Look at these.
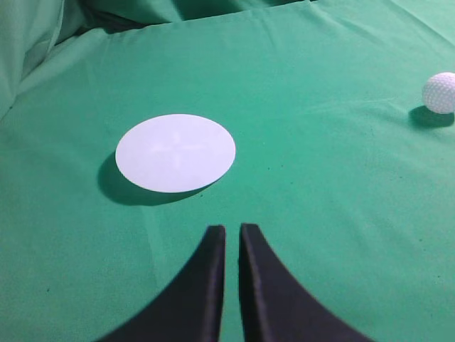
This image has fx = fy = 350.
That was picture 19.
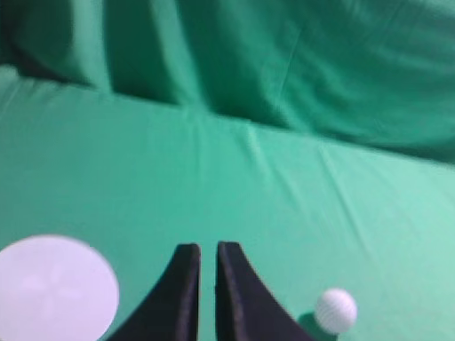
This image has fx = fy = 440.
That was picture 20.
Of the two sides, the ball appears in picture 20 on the right.
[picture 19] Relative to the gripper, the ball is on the right.
